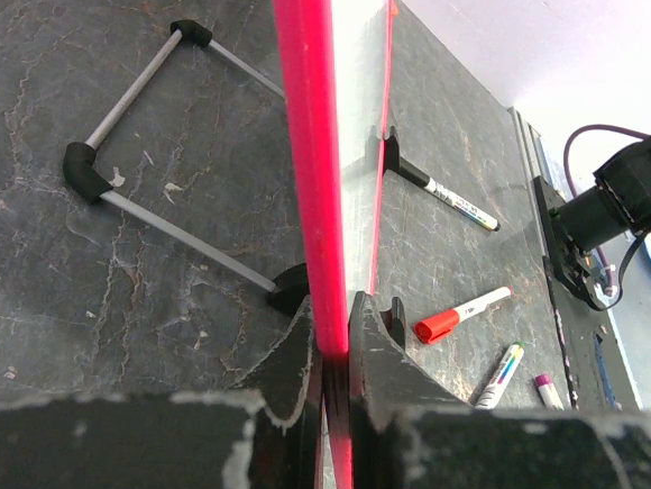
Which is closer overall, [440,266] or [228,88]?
[228,88]

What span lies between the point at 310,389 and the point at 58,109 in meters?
0.186

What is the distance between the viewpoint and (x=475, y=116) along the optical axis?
2.015 feet

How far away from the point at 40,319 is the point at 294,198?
14.9 centimetres

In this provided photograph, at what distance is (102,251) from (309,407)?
146mm

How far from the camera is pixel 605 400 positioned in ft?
1.357

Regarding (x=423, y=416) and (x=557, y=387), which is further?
(x=557, y=387)

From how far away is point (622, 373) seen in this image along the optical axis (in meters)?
0.473

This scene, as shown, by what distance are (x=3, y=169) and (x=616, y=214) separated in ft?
1.790

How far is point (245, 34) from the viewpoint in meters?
0.338

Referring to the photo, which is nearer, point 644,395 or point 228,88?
point 228,88

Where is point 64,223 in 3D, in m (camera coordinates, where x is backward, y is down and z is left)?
(-0.182, -0.008, 0.096)

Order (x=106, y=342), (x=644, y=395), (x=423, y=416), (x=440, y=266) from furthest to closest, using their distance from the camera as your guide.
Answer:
(x=644, y=395) → (x=440, y=266) → (x=106, y=342) → (x=423, y=416)

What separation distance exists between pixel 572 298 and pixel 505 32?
438 mm

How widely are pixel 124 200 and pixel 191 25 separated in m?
0.139

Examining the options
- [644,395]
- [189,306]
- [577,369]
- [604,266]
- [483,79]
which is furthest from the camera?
[483,79]

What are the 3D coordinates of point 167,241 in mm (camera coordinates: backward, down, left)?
(-208, -1, 67)

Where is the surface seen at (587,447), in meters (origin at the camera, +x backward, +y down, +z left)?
(-0.032, 0.014, -0.018)

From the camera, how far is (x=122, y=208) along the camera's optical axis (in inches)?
7.93

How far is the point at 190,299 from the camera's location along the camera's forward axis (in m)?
0.201

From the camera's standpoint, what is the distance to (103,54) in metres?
0.240

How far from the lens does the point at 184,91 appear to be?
26.5 cm

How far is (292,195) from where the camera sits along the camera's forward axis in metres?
0.279
